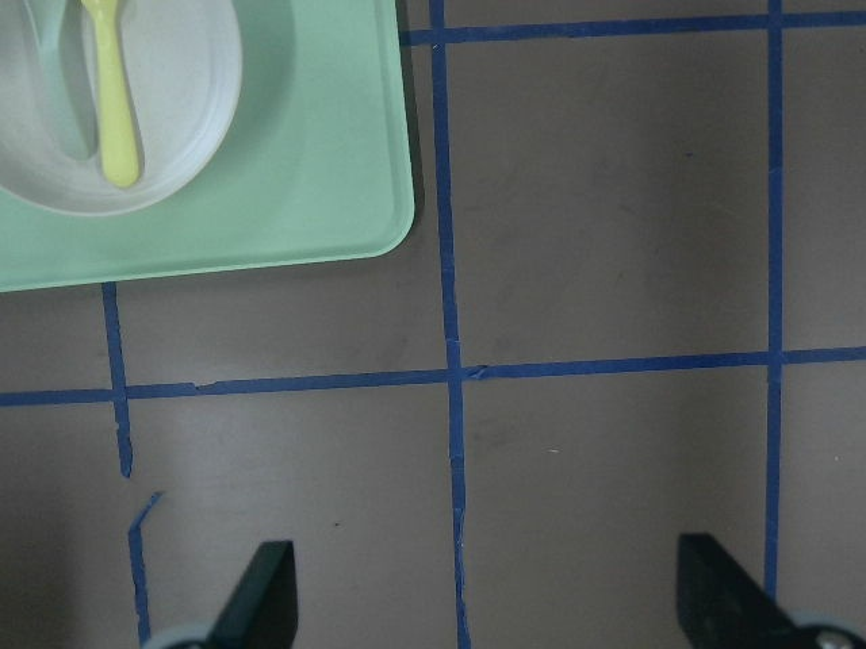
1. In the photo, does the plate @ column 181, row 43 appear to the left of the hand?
Yes.
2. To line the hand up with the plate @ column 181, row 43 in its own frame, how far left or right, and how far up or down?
18.4 cm left, then 21.9 cm up.
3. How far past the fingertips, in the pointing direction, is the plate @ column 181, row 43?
28.1 cm.
